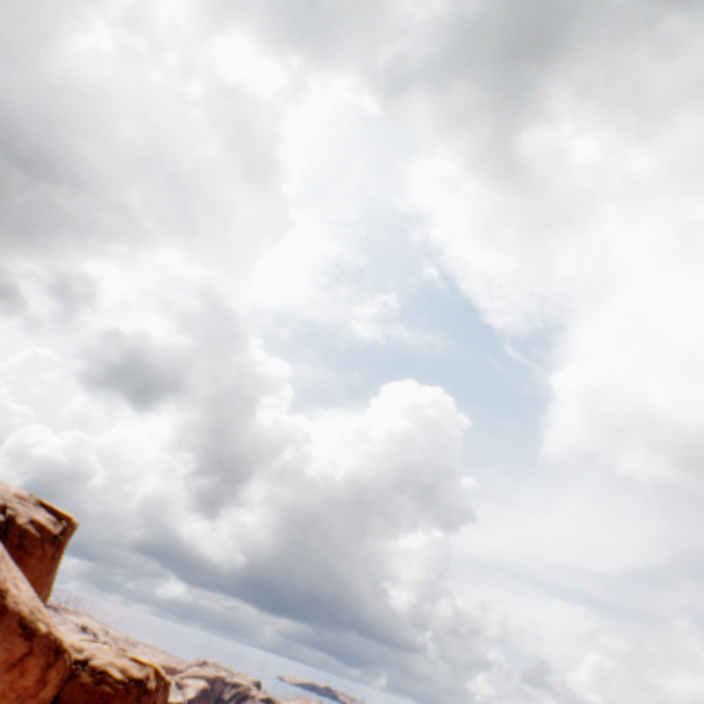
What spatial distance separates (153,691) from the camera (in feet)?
163

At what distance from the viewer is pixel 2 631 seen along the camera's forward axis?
2841 cm

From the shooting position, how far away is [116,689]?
151 feet

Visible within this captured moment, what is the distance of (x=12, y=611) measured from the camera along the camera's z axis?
29.1m

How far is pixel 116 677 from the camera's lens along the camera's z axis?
47.3m
